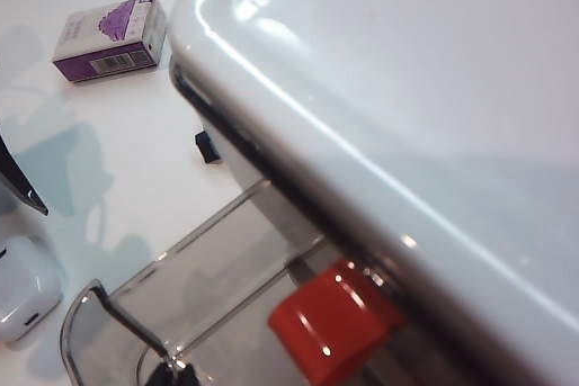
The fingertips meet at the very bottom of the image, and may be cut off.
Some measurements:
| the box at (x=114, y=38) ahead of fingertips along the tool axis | 29.5cm. |
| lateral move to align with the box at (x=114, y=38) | Left: 7.4cm. |
